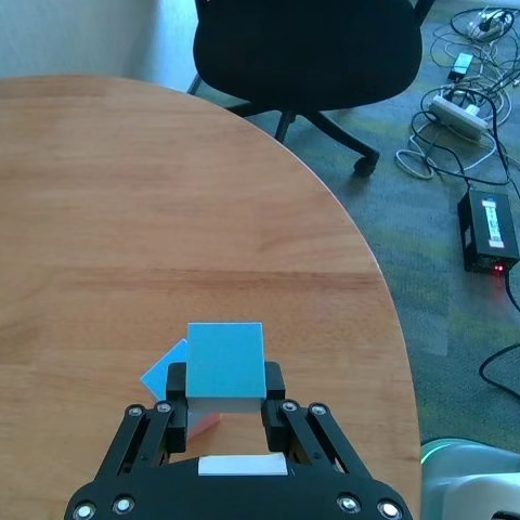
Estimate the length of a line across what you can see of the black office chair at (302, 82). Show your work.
Physical size ~ 49.4 cm
Edge pixels: (197, 76), (406, 89)
Size in pixels = sqrt((406 - 197)**2 + (89 - 76)**2) = 209 px
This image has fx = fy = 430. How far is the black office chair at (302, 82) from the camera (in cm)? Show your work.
Depth = focal length * physical size / size in pixels = 430 * 49.4 / 209 = 101.6 cm
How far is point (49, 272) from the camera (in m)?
0.314
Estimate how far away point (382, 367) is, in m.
0.264
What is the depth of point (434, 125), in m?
1.445
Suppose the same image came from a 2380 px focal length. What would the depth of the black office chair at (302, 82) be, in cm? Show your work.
Depth = focal length * physical size / size in pixels = 2380 * 49.4 / 209 = 562.5 cm
